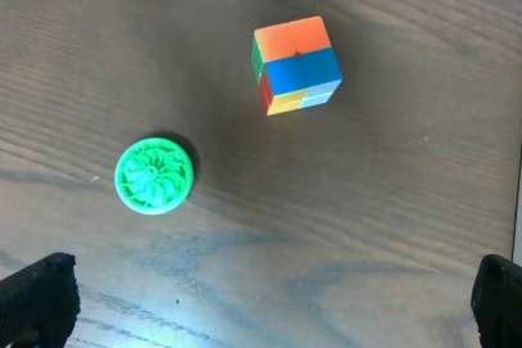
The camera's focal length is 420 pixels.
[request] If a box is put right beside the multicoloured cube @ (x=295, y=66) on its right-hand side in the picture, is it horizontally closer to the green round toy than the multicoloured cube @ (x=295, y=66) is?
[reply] No.
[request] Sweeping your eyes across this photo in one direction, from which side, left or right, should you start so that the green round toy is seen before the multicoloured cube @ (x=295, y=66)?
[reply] Left.
